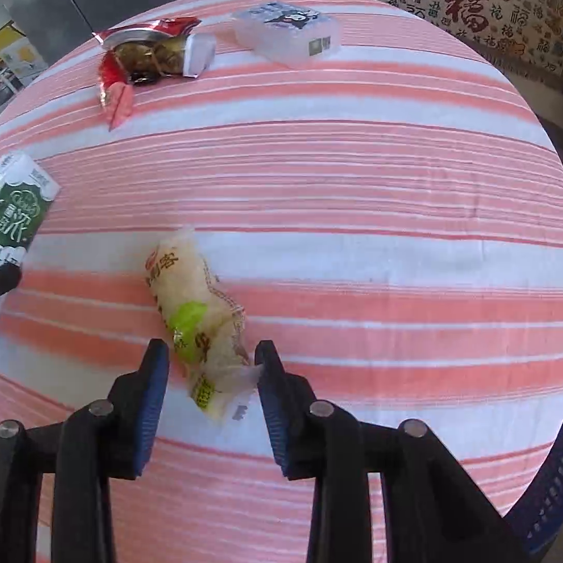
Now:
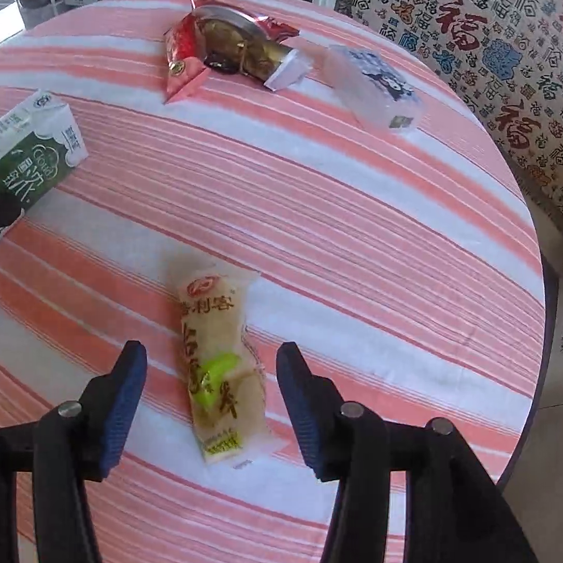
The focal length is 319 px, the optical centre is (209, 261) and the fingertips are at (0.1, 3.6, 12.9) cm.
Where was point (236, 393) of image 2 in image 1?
[213, 342]
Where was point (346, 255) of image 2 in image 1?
[305, 180]
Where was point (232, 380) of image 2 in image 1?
[208, 331]
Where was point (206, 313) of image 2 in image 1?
[159, 276]
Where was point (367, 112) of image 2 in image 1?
[284, 52]
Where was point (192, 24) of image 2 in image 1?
[112, 57]
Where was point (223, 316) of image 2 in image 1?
[174, 273]
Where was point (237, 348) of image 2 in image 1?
[201, 297]
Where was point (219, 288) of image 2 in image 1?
[163, 250]
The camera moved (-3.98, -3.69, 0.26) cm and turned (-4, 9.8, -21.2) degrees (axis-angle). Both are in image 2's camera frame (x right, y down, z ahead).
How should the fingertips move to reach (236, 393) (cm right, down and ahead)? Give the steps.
In image 1: (213, 342)
Lens distortion: small
Corrected for the turn = (213, 342) rotated by (4, -9.8, 21.2) degrees = (134, 306)
Parallax in x = 134 - 236 = -102 px
Pixels from centre = 134 - 209 = -75 px
Depth = (focal length * move right - pixels from centre * move ahead) / parallax = (319 * (-3.98) - (-75) * 0.26) / (-102) = (-1269.62 - (-19.5)) / (-102) = -1250.12 / (-102) = 12.3 cm
Right of the camera: about 1.1 cm
Down from the camera: about 5.5 cm
Offset = (right, down, depth) - fingertips = (1.1, 5.5, 12.3) - (0.1, 3.6, 12.9) = (1.0, 1.9, -0.6) cm
Would closing now pinch that exact spot? maybe
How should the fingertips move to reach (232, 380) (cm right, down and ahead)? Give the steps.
In image 1: (208, 331)
Lens distortion: small
Corrected for the turn = (208, 331) rotated by (4, -9.8, 21.2) degrees = (133, 294)
Parallax in x = 133 - 232 = -99 px
Pixels from centre = 133 - 209 = -76 px
Depth = (focal length * move right - pixels from centre * move ahead) / parallax = (319 * (-3.98) - (-76) * 0.26) / (-99) = (-1269.62 - (-19.76)) / (-99) = -1249.86 / (-99) = 12.6 cm
Right of the camera: about 1.0 cm
Down from the camera: about 5.0 cm
Offset = (right, down, depth) - fingertips = (1.0, 5.0, 12.6) - (0.1, 3.6, 12.9) = (0.9, 1.4, -0.3) cm
Would closing now pinch that exact spot? maybe
